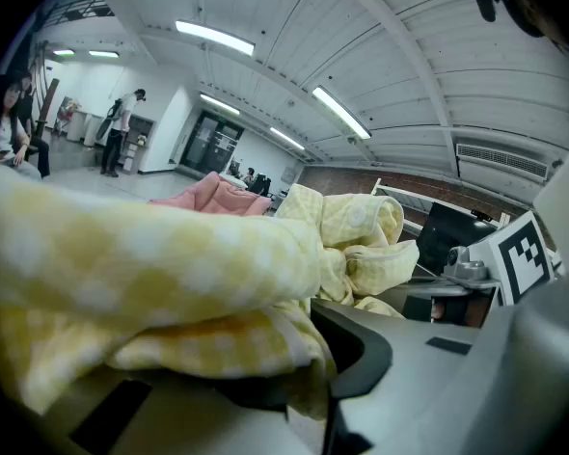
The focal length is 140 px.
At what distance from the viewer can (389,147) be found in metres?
2.448

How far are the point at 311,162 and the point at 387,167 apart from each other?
267.5 centimetres

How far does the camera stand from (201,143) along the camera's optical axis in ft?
13.342

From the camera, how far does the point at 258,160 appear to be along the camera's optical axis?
14.082ft

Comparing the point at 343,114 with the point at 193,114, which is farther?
the point at 193,114

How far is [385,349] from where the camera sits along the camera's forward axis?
40 millimetres

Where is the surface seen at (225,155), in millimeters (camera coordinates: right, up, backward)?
(-1929, 2314, -4287)

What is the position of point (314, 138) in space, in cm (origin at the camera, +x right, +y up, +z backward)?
(89.1, 270.6, -394.6)

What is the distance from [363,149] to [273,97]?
2453 millimetres

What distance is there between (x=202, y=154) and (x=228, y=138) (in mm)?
1005

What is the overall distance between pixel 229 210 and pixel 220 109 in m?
4.772

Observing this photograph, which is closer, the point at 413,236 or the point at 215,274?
the point at 215,274

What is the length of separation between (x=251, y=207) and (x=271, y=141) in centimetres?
390.8

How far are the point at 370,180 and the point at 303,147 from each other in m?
2.272

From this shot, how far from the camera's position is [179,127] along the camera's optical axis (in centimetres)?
328.3

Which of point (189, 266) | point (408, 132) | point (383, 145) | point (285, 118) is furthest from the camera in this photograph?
point (285, 118)

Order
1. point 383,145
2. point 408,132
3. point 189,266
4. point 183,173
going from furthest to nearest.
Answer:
point 183,173, point 383,145, point 408,132, point 189,266

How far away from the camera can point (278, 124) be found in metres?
3.914

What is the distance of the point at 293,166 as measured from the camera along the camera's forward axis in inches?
178.99

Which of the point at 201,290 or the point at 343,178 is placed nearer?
the point at 201,290

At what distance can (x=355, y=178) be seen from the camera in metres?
3.603

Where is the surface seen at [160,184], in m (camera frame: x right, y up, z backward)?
(-2.891, 0.994, -2.781)

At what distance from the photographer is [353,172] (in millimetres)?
3716
